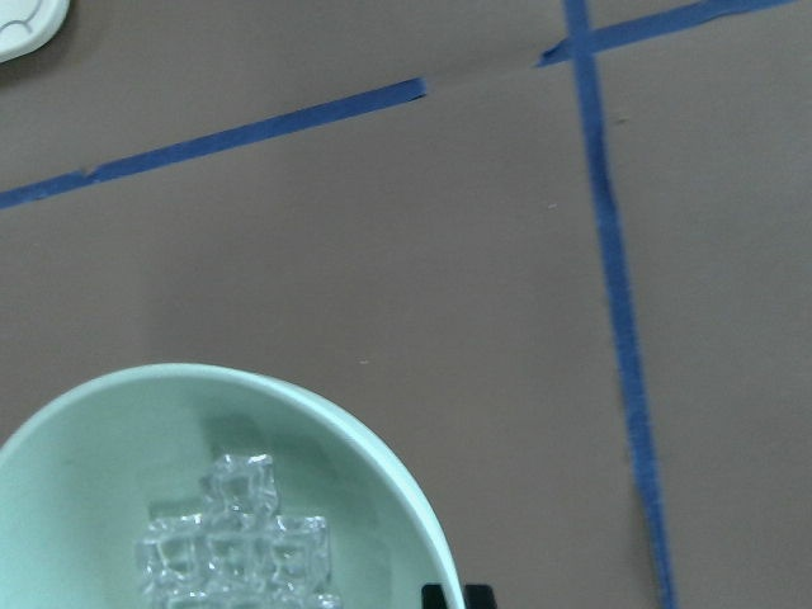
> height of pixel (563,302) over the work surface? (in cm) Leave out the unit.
0.0
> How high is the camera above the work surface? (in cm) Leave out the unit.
27.1
